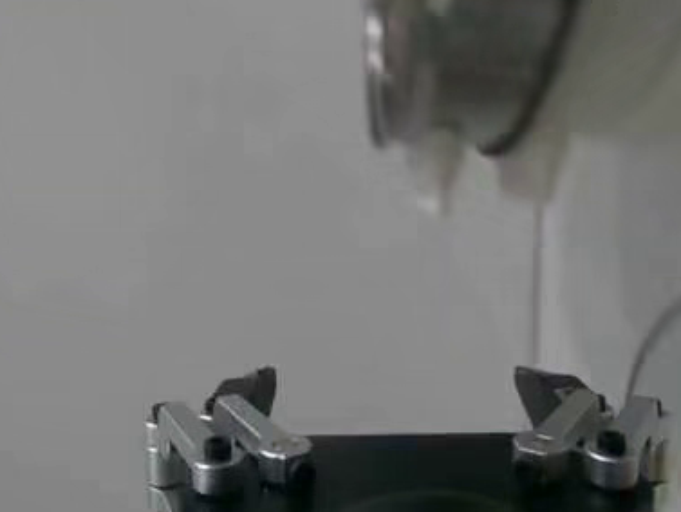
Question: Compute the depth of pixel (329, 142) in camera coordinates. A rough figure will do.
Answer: Around 65 centimeters.

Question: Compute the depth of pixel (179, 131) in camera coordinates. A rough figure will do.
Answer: Around 65 centimeters.

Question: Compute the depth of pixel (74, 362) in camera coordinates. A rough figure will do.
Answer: Around 68 centimeters.

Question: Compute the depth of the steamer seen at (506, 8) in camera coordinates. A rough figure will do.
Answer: Around 23 centimeters.

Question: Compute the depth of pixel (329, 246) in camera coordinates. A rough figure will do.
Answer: Around 67 centimeters.

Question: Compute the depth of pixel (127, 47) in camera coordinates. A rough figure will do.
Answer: Around 63 centimeters.

